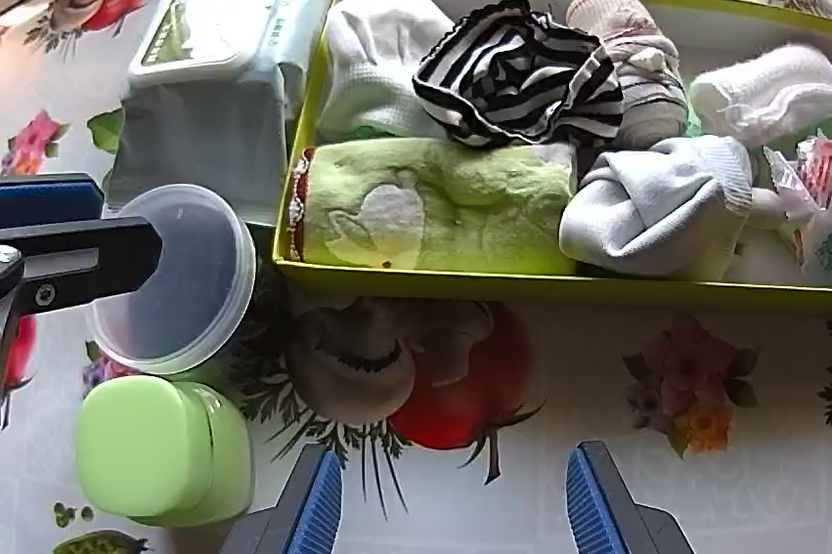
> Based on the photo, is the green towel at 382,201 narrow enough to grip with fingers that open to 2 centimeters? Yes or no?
No.
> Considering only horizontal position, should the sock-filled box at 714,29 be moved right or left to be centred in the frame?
Left.
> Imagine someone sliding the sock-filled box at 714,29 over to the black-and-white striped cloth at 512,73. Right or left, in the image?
Left.
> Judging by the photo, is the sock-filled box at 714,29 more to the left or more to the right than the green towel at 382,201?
Right.
